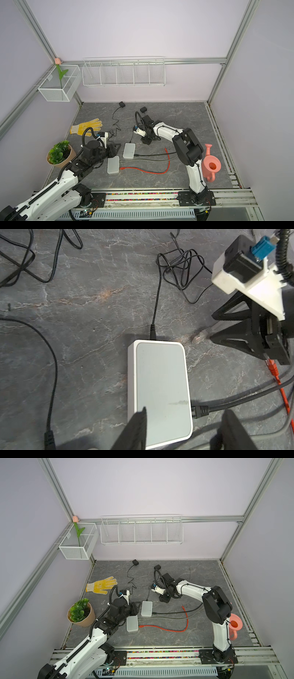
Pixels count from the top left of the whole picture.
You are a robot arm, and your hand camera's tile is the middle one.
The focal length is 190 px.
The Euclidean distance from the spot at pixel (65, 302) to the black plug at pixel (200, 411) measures 20 centimeters.
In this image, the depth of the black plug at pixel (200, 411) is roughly 24 centimeters.
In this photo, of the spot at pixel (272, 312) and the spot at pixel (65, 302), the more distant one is the spot at pixel (65, 302).
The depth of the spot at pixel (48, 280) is 22 centimeters.
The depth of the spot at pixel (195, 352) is 28 centimeters.
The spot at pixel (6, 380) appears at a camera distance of 19 centimeters.
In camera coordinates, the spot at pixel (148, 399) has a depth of 21 centimeters.
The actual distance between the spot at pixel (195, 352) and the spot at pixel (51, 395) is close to 18 centimeters.
